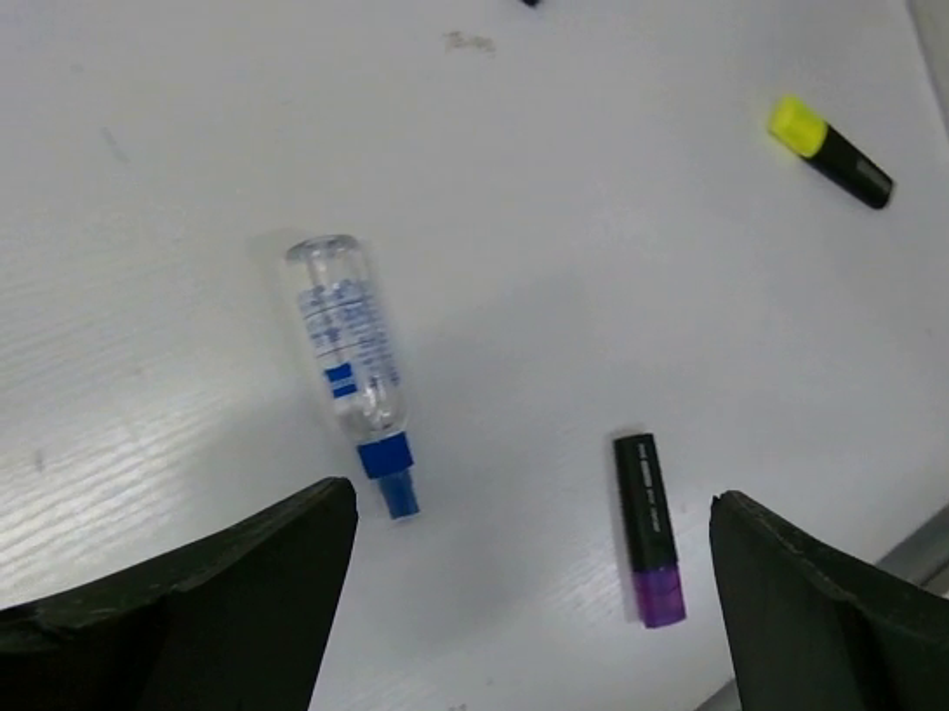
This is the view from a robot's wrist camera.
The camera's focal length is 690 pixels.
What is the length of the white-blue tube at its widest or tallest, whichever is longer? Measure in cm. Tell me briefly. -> The estimated length of the white-blue tube is 12.7 cm.
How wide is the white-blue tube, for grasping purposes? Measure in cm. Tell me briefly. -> To grasp the white-blue tube, the gripper must open about 3.2 cm.
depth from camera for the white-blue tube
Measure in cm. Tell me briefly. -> Looking through the camera, the white-blue tube is about 29.2 cm away.
